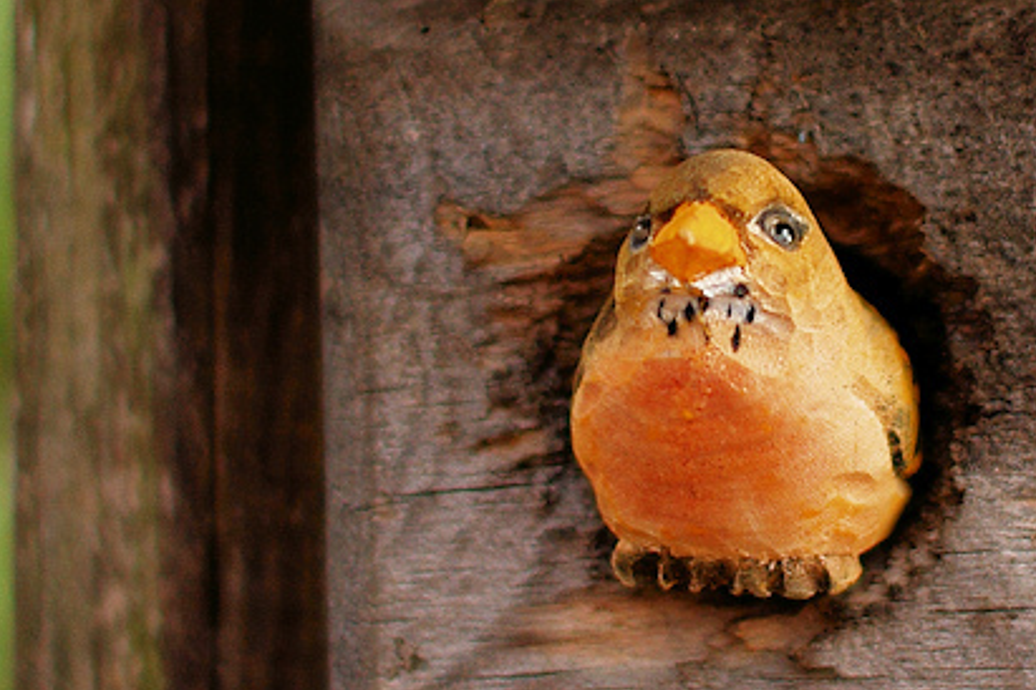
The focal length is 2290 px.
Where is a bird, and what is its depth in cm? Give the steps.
Location: (742, 396)
Opposite edges: (707, 154), (772, 593)
Apparent size = √((772 - 707)² + (593 - 154)²) = 444 px
Actual size ≈ 4.7 cm
Depth = focal length × actual size / apparent size = 2290 × 4.7 / 444 = 24.2 cm
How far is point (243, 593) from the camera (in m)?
0.291
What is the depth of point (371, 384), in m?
0.274
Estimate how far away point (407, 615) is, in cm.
27.3
